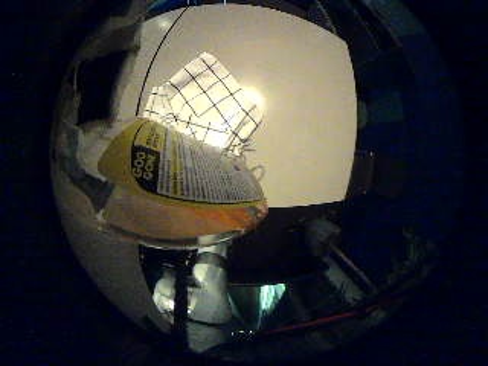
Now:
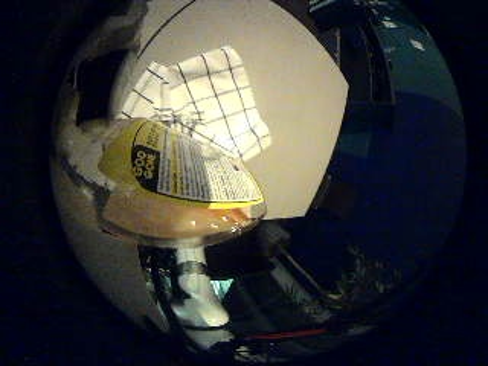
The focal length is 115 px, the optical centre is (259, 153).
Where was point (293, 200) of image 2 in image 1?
[321, 179]
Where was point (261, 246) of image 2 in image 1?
[311, 245]
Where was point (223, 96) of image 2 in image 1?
[210, 90]
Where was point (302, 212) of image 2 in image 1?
[340, 197]
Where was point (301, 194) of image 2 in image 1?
[330, 171]
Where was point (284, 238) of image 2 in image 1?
[334, 234]
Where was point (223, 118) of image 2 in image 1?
[214, 106]
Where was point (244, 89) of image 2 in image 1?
[226, 77]
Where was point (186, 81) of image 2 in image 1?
[180, 90]
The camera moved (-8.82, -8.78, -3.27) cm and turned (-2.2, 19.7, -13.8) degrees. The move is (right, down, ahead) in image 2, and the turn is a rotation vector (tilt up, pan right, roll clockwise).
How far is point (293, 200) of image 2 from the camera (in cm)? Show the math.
Match in image 1: (321, 179)
Lens distortion: too large to triangulate
Estimated depth ~ 45.5 cm
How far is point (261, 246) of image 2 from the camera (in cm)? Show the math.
Match in image 1: (311, 245)
Lens distortion: too large to triangulate
Estimated depth ~ 139.7 cm
